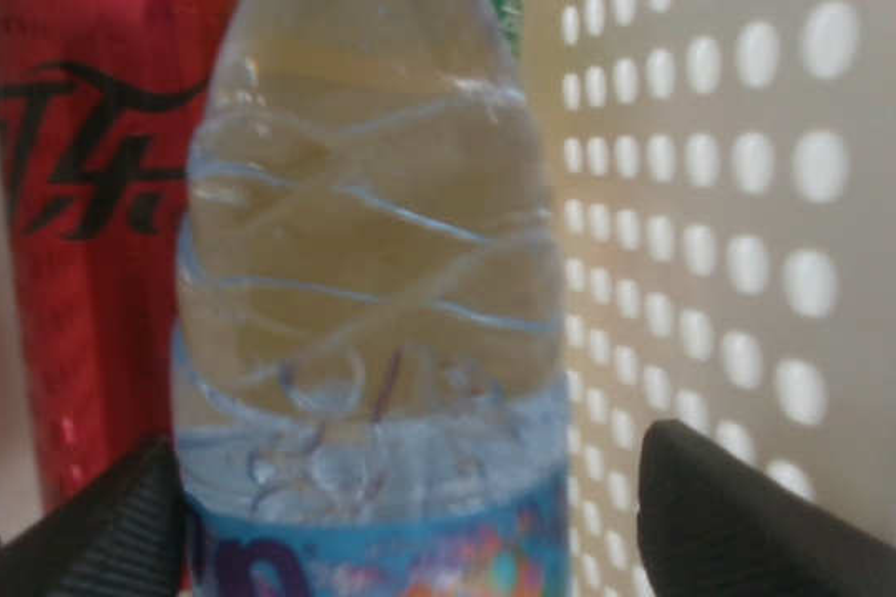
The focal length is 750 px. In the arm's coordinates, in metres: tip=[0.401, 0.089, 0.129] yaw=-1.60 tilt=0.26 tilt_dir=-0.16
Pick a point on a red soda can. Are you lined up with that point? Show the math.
Red soda can: at (95, 218)
Where the gripper would land: (423, 482)
Gap right in the picture ~ -0.054 m
Gap up in the picture ~ 0.044 m
Picture right, in the arm's axes = (cos(yaw), sin(yaw)) = (cos(-1.60), sin(-1.60)) = (-0.029, -1.000)
Picture up, in the arm's axes = (-sin(yaw), cos(yaw)) = (1.000, -0.029)
Move = gap right * picture right + gap up * picture up = -0.054 * (-0.029, -1.000) + 0.044 * (1.000, -0.029) = (0.046, 0.053) m
Target = tip + move = (0.401, 0.089) + (0.046, 0.053) = (0.447, 0.142) m
Length of the move = sqrt(0.046**2 + 0.053**2) = 0.070 m
Lined up (within 0.02 m)? 0.070 >= 0.02, so no
